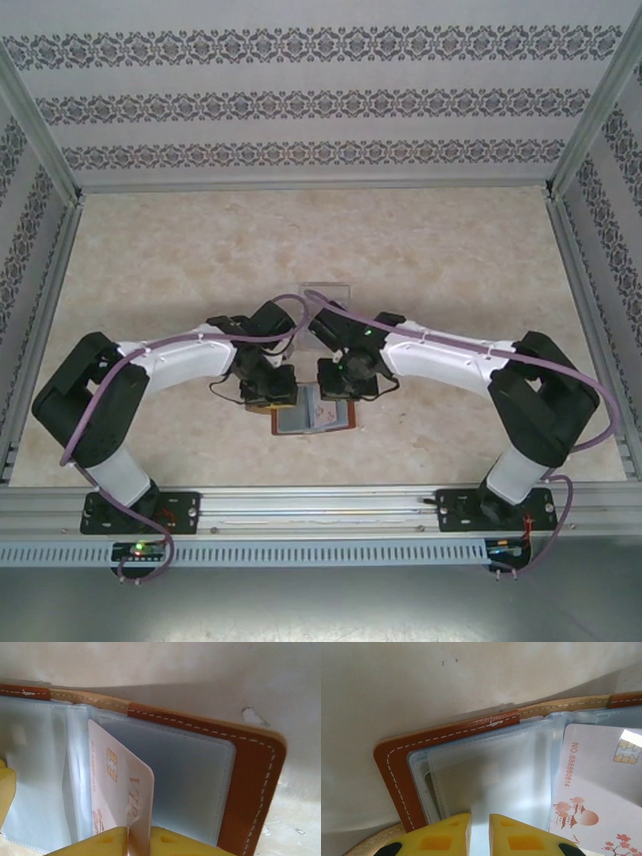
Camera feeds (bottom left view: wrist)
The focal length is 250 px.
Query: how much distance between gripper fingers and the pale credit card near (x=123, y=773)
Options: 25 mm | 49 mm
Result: 25 mm
